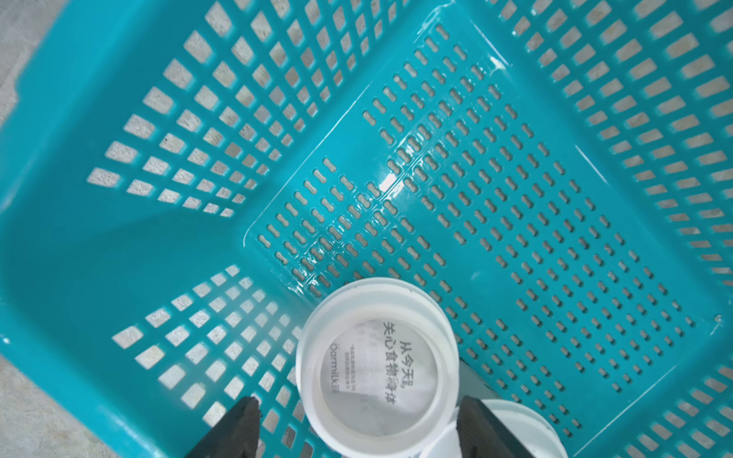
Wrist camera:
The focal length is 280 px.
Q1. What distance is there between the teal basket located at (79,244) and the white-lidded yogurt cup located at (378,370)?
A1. ~0.120 m.

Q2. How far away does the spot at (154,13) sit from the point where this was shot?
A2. ~0.076 m.

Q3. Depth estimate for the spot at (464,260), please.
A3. ~0.186 m.

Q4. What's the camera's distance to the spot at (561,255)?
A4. ~0.187 m.

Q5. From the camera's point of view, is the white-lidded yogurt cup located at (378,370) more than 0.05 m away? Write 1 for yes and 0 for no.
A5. 1

